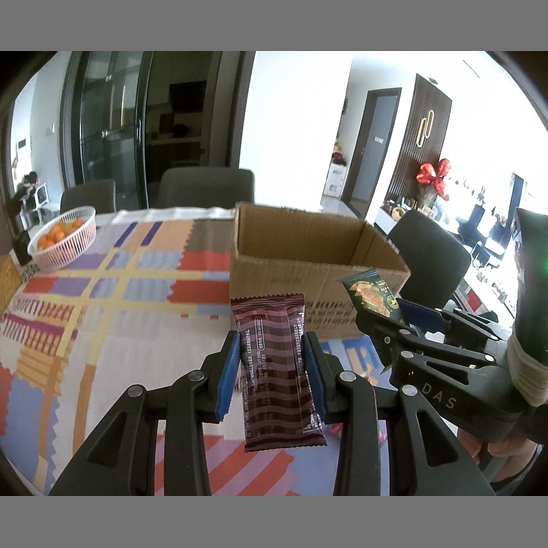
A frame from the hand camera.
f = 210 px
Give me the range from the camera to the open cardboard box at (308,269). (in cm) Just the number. 21.5
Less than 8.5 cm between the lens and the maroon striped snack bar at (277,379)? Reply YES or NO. NO
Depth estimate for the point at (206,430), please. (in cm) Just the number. 20.0
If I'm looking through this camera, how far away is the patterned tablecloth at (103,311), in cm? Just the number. 28.9
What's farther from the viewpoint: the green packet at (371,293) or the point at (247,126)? point at (247,126)
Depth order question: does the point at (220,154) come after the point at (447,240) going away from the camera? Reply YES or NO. YES
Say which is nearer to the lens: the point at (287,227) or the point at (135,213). point at (287,227)
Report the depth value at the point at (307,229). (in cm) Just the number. 34.1
